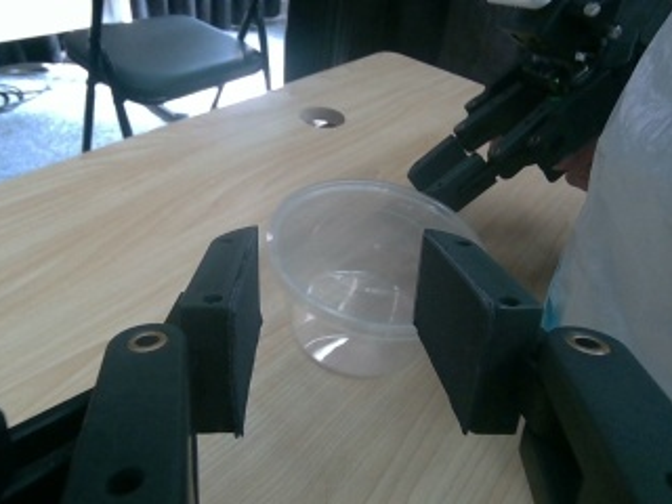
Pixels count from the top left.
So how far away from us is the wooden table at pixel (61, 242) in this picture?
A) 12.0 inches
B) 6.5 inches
A
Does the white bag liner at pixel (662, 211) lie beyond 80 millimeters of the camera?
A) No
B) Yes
B
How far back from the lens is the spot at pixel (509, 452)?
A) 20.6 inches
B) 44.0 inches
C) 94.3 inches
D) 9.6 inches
D
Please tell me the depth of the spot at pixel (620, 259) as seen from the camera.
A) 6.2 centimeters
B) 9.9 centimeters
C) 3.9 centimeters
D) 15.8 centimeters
D
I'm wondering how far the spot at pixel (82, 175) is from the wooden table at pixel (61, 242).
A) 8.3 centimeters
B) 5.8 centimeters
A
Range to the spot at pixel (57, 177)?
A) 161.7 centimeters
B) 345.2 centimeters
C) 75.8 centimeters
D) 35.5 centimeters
D
